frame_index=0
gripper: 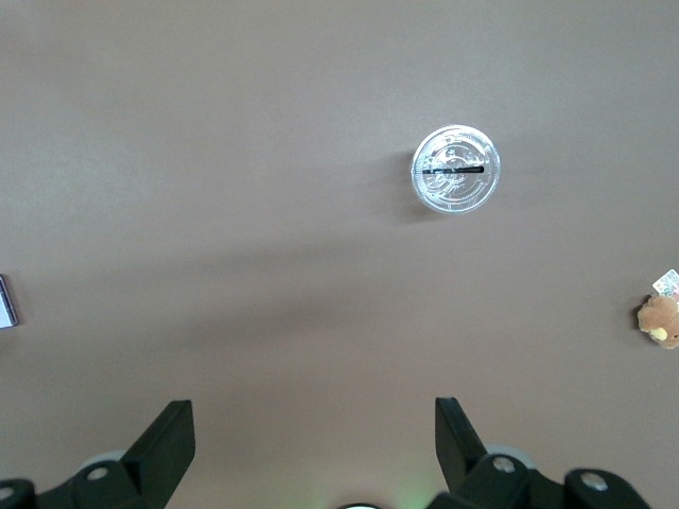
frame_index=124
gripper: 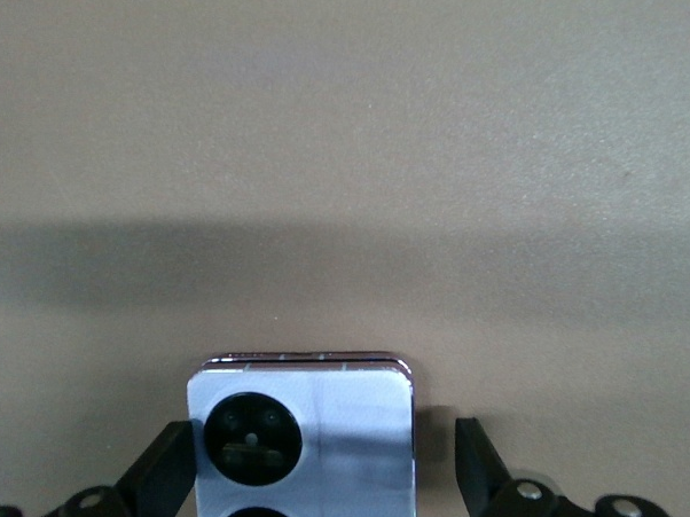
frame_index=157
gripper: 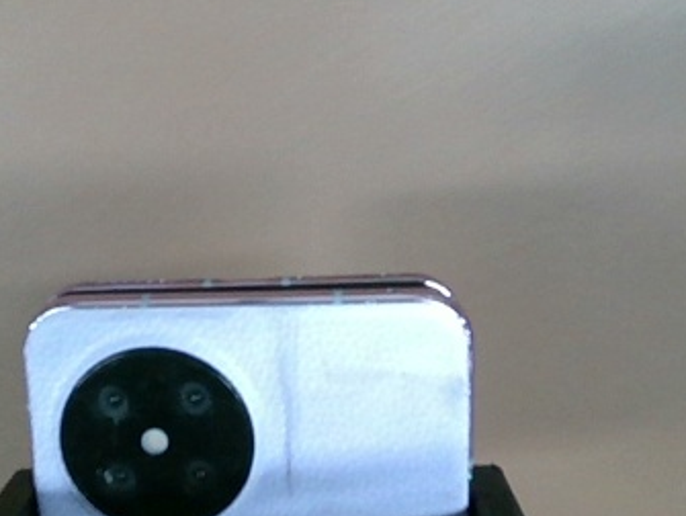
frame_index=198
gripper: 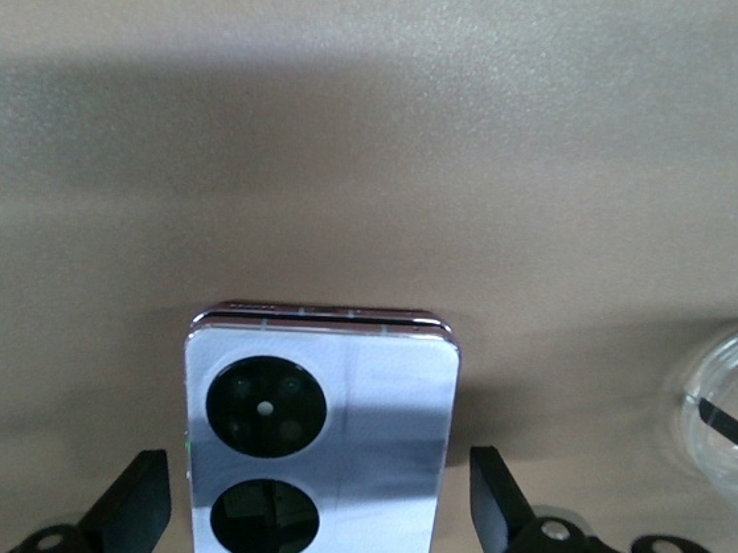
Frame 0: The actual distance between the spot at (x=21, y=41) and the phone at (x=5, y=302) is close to 0.394 m.
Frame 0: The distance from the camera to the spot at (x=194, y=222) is 0.618 m.
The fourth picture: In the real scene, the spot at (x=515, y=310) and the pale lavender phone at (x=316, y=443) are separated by 0.067 m, point to point.
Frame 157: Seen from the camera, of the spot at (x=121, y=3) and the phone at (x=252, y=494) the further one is the spot at (x=121, y=3).
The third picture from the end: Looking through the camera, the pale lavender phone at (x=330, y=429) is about 0.138 m away.
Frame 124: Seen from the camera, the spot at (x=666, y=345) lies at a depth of 0.140 m.
